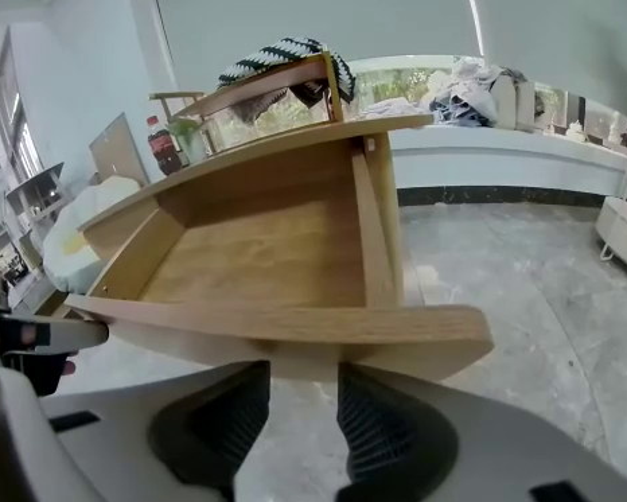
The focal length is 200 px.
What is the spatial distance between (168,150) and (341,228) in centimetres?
50.0

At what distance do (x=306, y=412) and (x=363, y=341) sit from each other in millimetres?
405

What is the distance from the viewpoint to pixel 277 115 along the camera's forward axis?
3.746 feet

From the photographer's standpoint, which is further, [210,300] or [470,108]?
[470,108]

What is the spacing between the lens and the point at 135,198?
281mm

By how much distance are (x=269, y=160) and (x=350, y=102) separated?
739 mm

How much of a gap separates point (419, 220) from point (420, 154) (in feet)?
1.054

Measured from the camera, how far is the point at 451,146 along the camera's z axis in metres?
0.814

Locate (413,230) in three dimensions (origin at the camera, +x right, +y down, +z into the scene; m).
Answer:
(0.435, -0.091, 0.840)

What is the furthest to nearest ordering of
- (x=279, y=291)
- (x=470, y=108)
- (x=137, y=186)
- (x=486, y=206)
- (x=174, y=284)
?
(x=137, y=186)
(x=486, y=206)
(x=470, y=108)
(x=174, y=284)
(x=279, y=291)

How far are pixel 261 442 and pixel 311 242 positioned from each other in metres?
0.413

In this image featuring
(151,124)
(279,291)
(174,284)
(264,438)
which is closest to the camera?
(279,291)

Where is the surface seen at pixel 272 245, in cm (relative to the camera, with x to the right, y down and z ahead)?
(-5.3, -0.7, 26.0)

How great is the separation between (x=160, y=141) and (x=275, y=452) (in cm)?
75.1

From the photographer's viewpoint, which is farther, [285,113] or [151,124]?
[285,113]

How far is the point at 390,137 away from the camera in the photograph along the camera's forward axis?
33.59 inches

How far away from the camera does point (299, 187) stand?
0.355 meters

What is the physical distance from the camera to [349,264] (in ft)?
0.695

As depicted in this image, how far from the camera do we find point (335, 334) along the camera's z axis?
0.276ft

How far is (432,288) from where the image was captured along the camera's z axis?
0.562 meters

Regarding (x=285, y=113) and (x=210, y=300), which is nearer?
(x=210, y=300)

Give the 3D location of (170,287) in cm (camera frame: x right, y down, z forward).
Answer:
(-20.2, 4.9, 24.8)

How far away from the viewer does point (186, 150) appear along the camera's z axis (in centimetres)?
56.7
